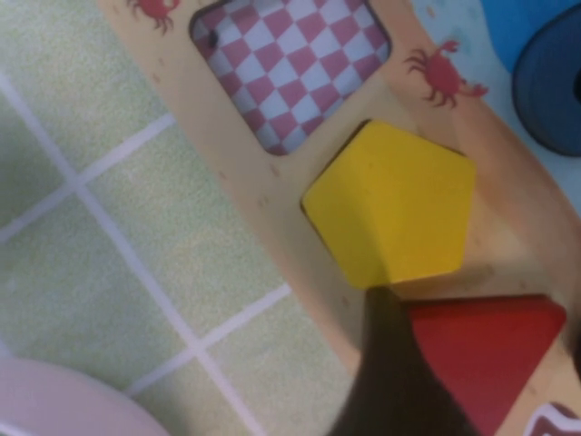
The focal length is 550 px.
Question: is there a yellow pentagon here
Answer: Yes

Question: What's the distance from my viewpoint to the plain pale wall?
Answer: This image doesn't seem to have a plain pale wall in it.

